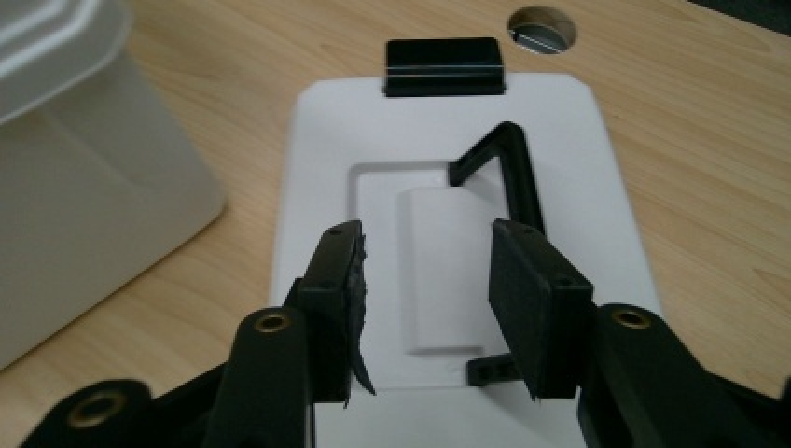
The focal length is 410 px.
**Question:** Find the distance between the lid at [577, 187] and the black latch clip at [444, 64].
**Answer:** My estimate is 9.6 centimeters.

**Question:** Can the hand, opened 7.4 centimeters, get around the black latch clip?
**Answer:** Yes.

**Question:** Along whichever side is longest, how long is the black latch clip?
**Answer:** It comes to about 6.3 centimeters.

